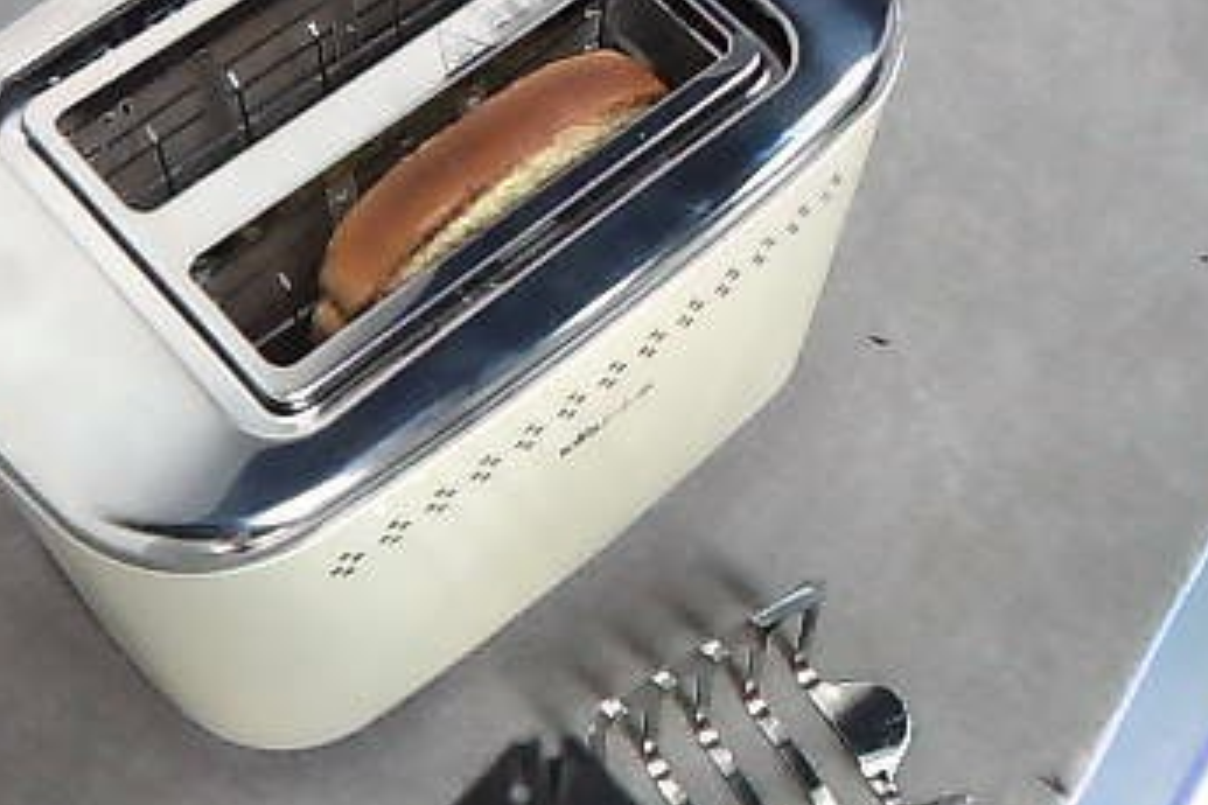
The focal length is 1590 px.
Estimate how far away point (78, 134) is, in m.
0.378
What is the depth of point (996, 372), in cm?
55.6
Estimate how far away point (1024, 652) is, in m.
0.514
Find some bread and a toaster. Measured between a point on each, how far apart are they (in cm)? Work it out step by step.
Bread: pixel (474, 169), depth ~ 35.4 cm
Toaster: pixel (295, 519), depth ~ 33.4 cm
Gap in the image plane ~ 8.6 cm
Depth gap = 35.4 - 33.4 = 2.0 cm
Distance = sqrt(gap in the image plane**2 + depth gap**2) = sqrt(8.6**2 + 2.0**2) = 8.8 cm
